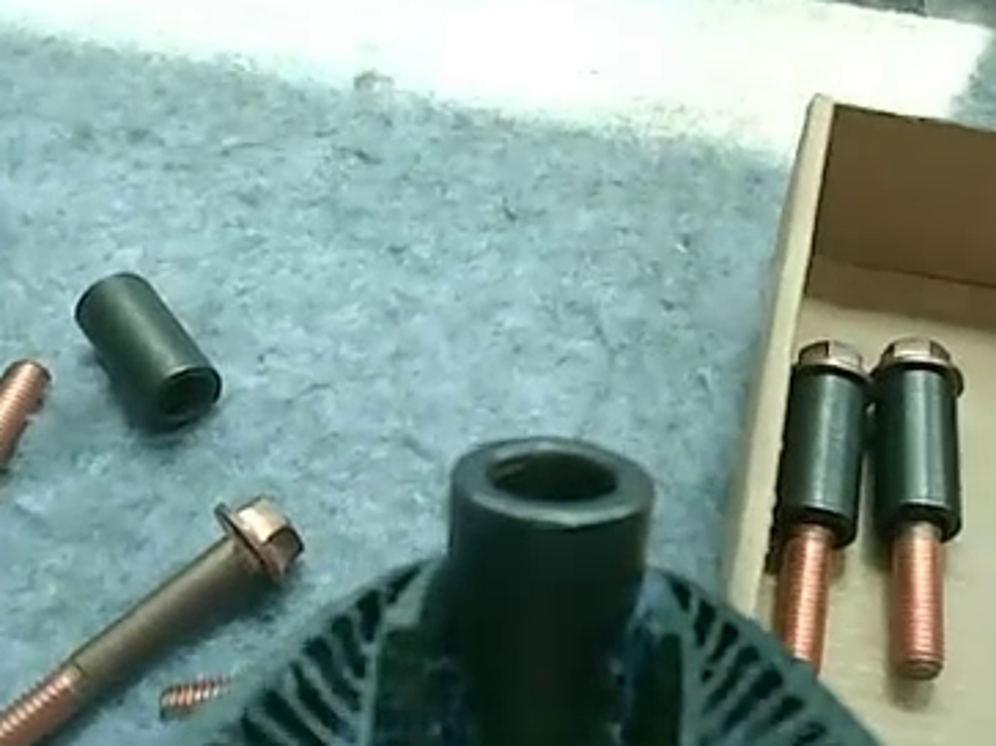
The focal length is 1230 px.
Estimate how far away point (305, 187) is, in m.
0.317
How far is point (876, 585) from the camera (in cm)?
25.4
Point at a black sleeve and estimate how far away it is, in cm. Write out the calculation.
Pixel: (552, 525)
Edges: (449, 636), (618, 655)
Size in the image = √((618 - 449)² + (655 - 636)²) = 170 px
Physical size ≈ 1.6 cm
Distance = focal length · physical size / size in the image = 1230 · 1.6 / 170 = 11.6 cm
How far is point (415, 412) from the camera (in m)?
0.276
